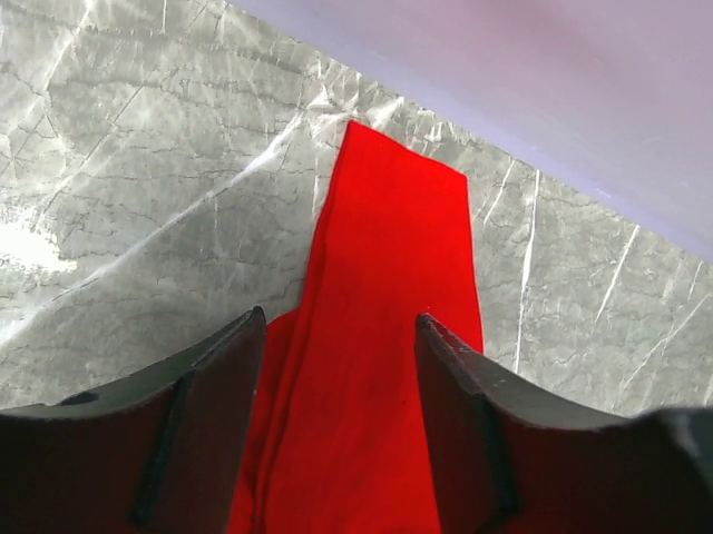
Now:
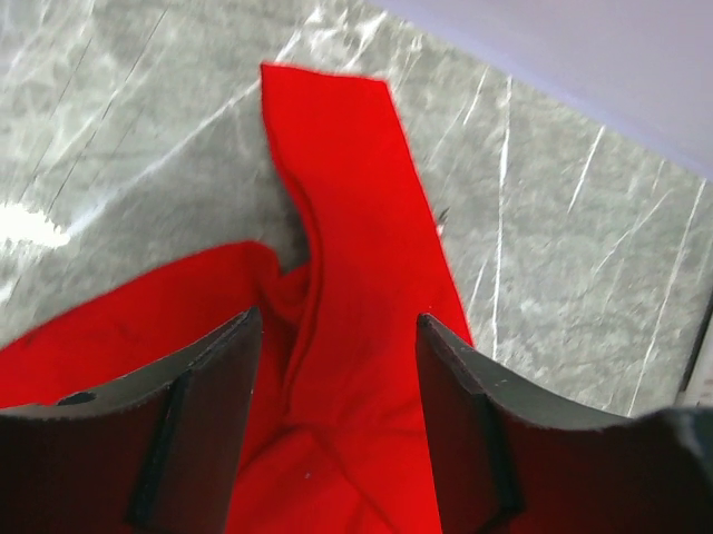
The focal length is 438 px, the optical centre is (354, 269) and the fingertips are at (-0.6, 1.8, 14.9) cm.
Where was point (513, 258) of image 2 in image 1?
[531, 373]
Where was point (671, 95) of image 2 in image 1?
out of view
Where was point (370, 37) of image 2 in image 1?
[383, 123]
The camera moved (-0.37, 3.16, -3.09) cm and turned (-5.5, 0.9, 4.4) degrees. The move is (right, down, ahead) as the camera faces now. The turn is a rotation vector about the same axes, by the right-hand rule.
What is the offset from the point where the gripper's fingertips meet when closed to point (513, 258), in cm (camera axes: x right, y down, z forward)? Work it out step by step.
Match in image 1: (531, 373)
Lens distortion: small
Corrected for the turn = (531, 373) rotated by (5.5, -0.9, -4.4) degrees = (526, 316)
Parallax in y = 316 − 258 = 58 px
Pixels from centre = 316 − 269 = 47 px
Depth = (focal length × move down − pixels from centre × move ahead) / parallax = (438 × 3.16 − 47 × (-3.09)) / 58 = (1384.08 − (-145.23)) / 58 = 1529.31 / 58 = 26.4 cm
Right of the camera = (x − centre x) × depth / focal length = (513 − 354) × 26.4 / 438 = 9.6 cm
Down from the camera = (y − centre y) × depth / focal length = (258 − 269) × 26.4 / 438 = -0.7 cm
Offset = (right, down, depth) − fingertips = (9.6, -0.7, 26.4) − (-0.6, 1.8, 14.9) = (10.2, -2.5, 11.5) cm
Between the fingers? no
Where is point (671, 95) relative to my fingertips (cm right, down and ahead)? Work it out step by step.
Match in image 1: out of view, so can't triangulate
Estimated depth ≈ 25.0 cm
Right of the camera ≈ 18.3 cm
Down from the camera ≈ -10.1 cm
Offset = (right, down, depth) − fingertips = (18.3, -10.1, 25.0) − (-0.6, 1.8, 14.9) = (18.9, -11.9, 10.1) cm
Between the fingers? no
